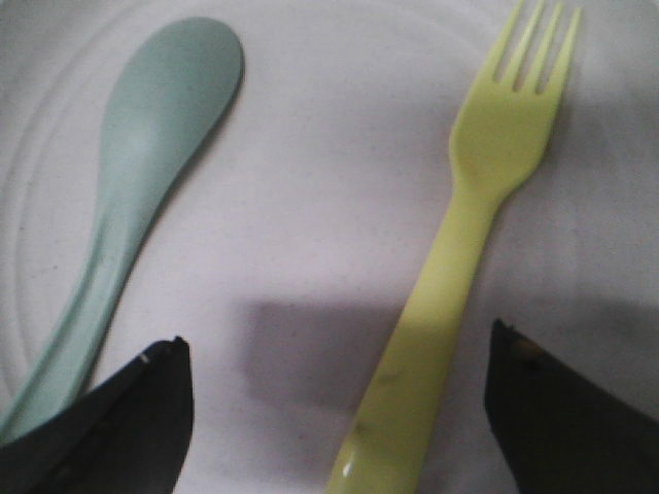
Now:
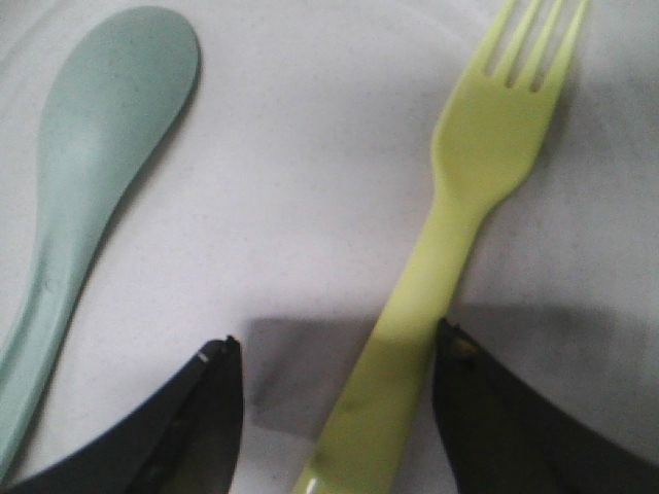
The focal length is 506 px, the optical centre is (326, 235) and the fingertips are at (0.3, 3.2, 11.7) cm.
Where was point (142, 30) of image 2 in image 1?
[194, 38]
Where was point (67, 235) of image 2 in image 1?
[122, 217]
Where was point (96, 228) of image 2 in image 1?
[148, 211]
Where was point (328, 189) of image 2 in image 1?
[355, 179]
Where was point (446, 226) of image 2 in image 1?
[464, 214]
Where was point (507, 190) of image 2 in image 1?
[518, 182]
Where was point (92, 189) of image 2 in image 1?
[146, 177]
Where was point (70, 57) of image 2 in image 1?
[131, 60]
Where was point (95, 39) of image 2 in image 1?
[153, 45]
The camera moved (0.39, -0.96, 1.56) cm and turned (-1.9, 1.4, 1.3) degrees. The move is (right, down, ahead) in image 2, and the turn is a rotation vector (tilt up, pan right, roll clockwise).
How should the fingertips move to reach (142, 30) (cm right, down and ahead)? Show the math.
In image 1: (194, 38)
Lens distortion: small
With the camera's turn undone = (194, 38) rotated by (1.9, -1.4, -1.3) degrees = (174, 20)
Shift in x = 174 − 142 = 32 px
Pixels from centre = 174 − 326 = -152 px
Depth = (focal length × move right − pixels from centre × move ahead) / shift = (506 × 0.39 − (-152) × 1.56) / 32 = (197.34 − (-237.12)) / 32 = 434.46 / 32 = 13.6 cm
Right of the camera = (x − centre x) × depth / focal length = (142 − 326) × 13.6 / 506 = -4.9 cm
Down from the camera = (y − centre y) × depth / focal length = (30 − 235) × 13.6 / 506 = -5.5 cm
From the fingertips = (right, down, depth) − fingertips = (-4.9, -5.5, 13.6) − (0.3, 3.2, 11.7) = (-5.2, -8.7, 1.9) cm
Between the fingers? no
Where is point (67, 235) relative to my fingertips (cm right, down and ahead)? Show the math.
In image 1: (122, 217)
Lens distortion: small
With the camera's turn undone = (122, 217) rotated by (1.9, -1.4, -1.3) degrees = (107, 205)
Shift in x = 107 − 67 = 40 px
Pixels from centre = 107 − 326 = -219 px
Depth = (focal length × move right − pixels from centre × move ahead) / shift = (506 × 0.39 − (-219) × 1.56) / 40 = (197.34 − (-341.64)) / 40 = 538.98 / 40 = 13.5 cm
Right of the camera = (x − centre x) × depth / focal length = (67 − 326) × 13.5 / 506 = -6.9 cm
Down from the camera = (y − centre y) × depth / focal length = (235 − 235) × 13.5 / 506 = 0.0 cm
From the fingertips = (right, down, depth) − fingertips = (-6.9, 0.0, 13.5) − (0.3, 3.2, 11.7) = (-7.2, -3.2, 1.8) cm
Between the fingers? no
